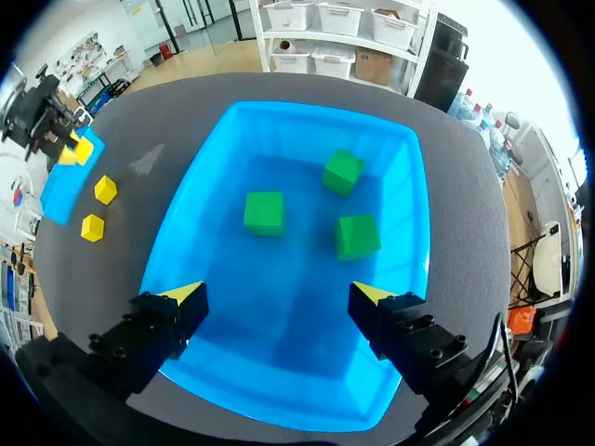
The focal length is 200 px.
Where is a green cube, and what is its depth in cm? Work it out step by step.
Pixel: (265, 209)
Opposite edges: (244, 214), (284, 214)
Size in pixels = 284 - 244 = 40 px
True size ~ 3.1 cm
Depth = focal length * true size / size in pixels = 200 * 3.1 / 40 = 15.5 cm
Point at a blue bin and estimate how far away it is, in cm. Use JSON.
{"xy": [277, 353], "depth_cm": 13.8}
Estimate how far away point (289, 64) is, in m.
1.10
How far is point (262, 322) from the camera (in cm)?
15.0
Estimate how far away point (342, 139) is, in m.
0.16
